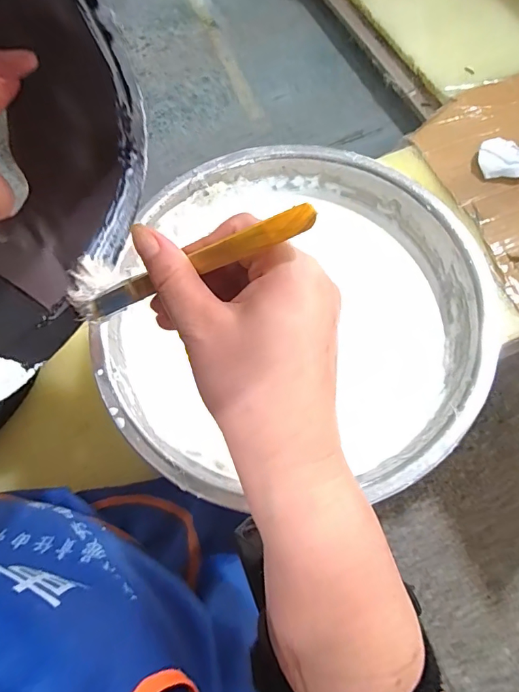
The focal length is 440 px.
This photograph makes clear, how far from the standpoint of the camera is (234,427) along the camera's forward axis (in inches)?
7.07

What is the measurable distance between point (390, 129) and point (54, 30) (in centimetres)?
56.0

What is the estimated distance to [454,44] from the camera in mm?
603

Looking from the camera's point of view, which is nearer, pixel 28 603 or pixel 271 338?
pixel 271 338

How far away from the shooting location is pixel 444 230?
40.6 centimetres

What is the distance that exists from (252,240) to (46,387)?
0.37 meters

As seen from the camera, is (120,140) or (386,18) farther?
(386,18)

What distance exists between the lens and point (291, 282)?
185mm

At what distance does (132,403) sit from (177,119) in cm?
51.8

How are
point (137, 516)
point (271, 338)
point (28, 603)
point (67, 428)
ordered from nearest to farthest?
point (271, 338)
point (28, 603)
point (137, 516)
point (67, 428)

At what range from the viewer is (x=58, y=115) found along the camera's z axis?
24.9 cm

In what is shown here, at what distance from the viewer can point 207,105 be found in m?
0.68

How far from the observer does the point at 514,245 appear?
1.608 ft

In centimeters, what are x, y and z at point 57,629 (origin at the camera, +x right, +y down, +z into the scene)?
(-8.7, 12.0, 20.5)

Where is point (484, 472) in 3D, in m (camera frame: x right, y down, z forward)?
(0.565, 0.310, 1.168)

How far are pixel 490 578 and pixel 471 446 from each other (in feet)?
0.95

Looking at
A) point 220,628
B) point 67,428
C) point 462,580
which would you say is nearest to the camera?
point 220,628

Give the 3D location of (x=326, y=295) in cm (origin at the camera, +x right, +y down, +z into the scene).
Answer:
(2.9, -2.3, 19.1)

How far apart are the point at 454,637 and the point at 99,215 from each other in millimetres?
1211

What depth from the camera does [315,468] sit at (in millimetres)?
184

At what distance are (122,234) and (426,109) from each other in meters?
0.54

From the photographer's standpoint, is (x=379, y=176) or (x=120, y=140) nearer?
(x=120, y=140)

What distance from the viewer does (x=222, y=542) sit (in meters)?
0.40
